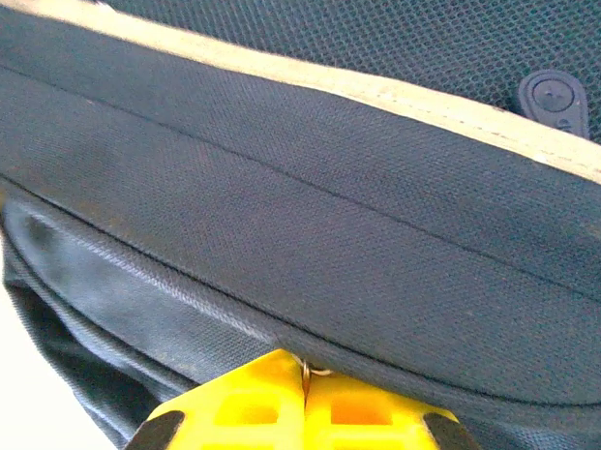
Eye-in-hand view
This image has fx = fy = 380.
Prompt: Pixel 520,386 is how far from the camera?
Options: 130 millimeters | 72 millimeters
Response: 72 millimeters

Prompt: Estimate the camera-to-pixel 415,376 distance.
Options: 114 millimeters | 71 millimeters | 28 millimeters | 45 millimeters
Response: 71 millimeters

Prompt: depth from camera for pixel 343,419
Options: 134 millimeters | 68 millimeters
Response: 68 millimeters

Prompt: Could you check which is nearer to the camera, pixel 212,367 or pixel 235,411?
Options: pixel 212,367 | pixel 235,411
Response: pixel 235,411

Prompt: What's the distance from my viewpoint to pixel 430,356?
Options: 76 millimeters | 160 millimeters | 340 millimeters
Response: 76 millimeters

